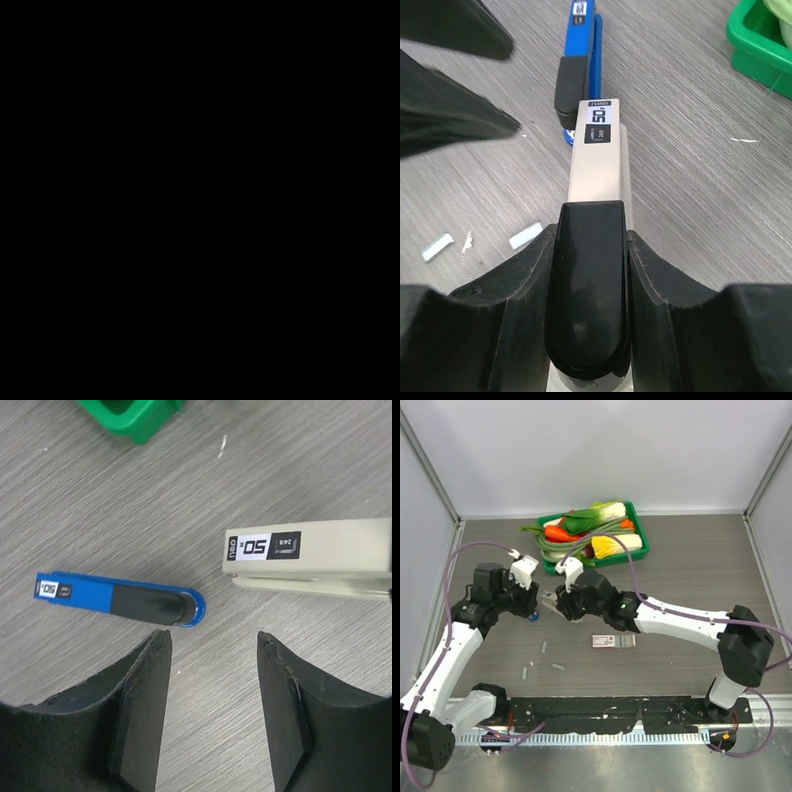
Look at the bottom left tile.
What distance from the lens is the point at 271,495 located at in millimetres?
300

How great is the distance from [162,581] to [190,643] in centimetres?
6.5

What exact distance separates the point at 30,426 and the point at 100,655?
237mm

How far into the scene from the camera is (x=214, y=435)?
12.10 inches

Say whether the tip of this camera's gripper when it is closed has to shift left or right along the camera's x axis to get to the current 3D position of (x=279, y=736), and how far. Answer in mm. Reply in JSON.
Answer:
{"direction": "right", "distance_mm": 18}

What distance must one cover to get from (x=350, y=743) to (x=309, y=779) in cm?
2.7

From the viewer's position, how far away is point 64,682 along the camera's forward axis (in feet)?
1.058

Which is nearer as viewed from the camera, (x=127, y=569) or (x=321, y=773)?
(x=321, y=773)

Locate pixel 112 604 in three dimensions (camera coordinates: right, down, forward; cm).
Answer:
(-6.7, 0.7, 26.4)

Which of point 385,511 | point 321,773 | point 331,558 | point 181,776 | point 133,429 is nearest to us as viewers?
point 321,773

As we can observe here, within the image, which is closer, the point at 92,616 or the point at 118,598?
the point at 118,598

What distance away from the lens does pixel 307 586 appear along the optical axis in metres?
0.162

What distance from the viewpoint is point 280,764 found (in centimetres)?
9.5

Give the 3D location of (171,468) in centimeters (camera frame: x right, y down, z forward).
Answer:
(-2.3, -12.3, 31.2)

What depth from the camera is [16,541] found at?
33.0 cm

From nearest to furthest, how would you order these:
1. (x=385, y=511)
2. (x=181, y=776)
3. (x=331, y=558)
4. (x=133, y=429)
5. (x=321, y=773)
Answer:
1. (x=321, y=773)
2. (x=331, y=558)
3. (x=133, y=429)
4. (x=385, y=511)
5. (x=181, y=776)

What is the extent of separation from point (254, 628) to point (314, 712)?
242 millimetres

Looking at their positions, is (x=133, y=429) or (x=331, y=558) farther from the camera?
(x=133, y=429)

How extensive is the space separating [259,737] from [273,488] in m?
0.236

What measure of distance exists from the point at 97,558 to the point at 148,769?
0.819 ft

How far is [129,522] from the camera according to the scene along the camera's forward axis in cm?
31.6

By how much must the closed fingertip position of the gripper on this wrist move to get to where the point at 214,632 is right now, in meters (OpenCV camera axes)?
(0.010, 0.016, 0.156)

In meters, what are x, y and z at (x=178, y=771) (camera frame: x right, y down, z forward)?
(-0.017, 0.169, 0.308)

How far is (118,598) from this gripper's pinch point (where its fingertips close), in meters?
0.133

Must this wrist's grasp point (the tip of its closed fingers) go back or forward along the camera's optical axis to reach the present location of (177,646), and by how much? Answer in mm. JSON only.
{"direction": "forward", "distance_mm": 161}

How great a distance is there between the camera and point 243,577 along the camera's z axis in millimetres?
183

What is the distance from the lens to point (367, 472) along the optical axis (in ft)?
0.950
